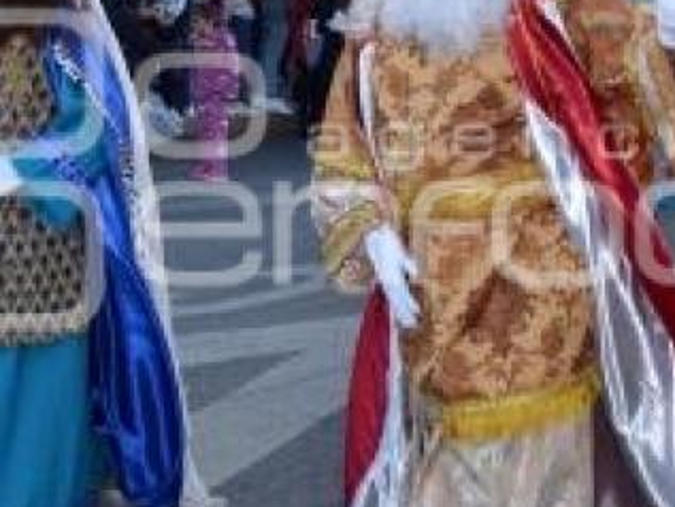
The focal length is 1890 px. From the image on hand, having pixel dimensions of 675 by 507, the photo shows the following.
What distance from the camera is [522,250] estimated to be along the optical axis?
411 cm

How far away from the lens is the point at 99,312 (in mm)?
5071

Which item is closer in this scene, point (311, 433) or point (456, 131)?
point (456, 131)

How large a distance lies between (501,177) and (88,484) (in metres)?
1.61

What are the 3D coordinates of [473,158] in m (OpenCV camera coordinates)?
(0.30, -0.21, 4.13)

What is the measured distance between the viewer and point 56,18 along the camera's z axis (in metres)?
5.02

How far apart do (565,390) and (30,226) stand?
159 cm

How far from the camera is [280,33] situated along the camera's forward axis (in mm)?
17961

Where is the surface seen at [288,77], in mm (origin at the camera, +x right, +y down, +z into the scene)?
(-431, -1545, 16609)

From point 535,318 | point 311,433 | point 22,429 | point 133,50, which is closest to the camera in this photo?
point 535,318

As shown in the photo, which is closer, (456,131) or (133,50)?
(456,131)

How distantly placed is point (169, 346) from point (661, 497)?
4.95 ft

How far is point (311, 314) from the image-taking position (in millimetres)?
8461

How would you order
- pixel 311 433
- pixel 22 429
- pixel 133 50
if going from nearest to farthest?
pixel 22 429, pixel 311 433, pixel 133 50

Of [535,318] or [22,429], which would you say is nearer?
[535,318]

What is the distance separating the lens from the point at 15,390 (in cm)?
488

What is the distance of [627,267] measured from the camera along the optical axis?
426 cm

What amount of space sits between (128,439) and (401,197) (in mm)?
1314

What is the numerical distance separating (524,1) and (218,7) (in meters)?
10.4

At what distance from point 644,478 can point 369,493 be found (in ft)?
2.13

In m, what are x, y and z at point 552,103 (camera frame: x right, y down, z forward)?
(0.47, -0.33, 4.14)

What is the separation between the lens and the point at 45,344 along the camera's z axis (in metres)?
4.90

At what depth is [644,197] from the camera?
14.2 ft
